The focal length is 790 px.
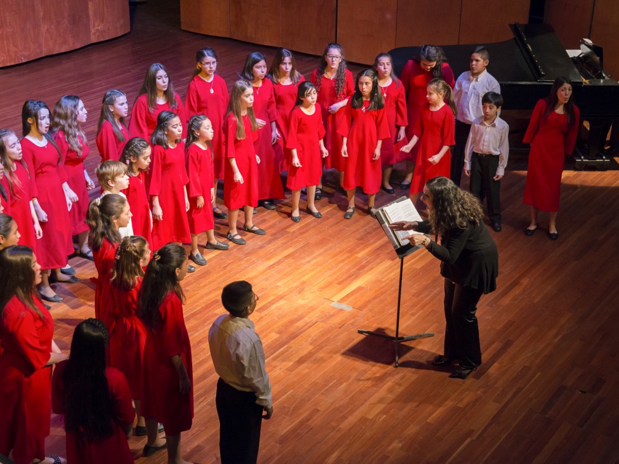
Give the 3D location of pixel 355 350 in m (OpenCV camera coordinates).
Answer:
(0.30, 0.77, 5.13)

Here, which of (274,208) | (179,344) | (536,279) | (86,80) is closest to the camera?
(179,344)

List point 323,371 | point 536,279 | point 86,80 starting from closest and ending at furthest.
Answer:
point 323,371 < point 536,279 < point 86,80

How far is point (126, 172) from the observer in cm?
528

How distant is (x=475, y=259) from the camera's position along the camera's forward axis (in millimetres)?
4572

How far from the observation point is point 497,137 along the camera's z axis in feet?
20.8

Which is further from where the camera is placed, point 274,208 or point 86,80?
point 86,80

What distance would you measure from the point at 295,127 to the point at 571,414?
3.15 metres

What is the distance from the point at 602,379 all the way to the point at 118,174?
3280 mm

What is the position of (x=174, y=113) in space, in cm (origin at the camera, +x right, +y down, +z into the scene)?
(-101, -89, 598)

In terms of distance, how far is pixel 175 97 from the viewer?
6490 mm

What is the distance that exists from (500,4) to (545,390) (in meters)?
6.59

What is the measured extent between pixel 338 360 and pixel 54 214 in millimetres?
2220

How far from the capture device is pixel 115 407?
11.2 ft

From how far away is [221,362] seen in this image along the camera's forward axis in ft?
11.9

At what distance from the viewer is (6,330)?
146 inches

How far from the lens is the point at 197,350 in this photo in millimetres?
5089

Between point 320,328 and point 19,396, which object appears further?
point 320,328

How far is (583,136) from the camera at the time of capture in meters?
8.48

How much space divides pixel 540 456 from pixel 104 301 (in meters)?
2.48

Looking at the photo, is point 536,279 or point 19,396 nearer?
point 19,396

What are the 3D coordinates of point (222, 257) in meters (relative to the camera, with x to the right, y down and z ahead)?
(-0.68, 0.20, 6.23)

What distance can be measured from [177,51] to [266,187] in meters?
4.95
